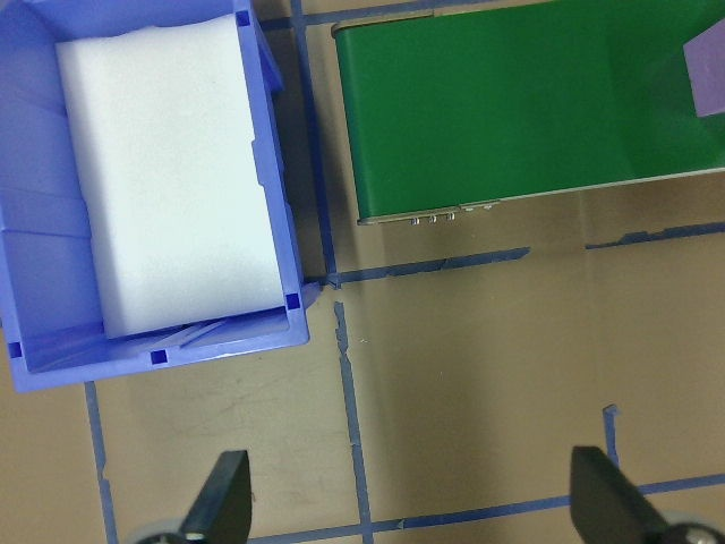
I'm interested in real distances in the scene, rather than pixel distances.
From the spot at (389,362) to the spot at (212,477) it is 37.4 cm.
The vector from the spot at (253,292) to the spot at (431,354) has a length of 17.3 cm.
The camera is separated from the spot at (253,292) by 44.8 cm.
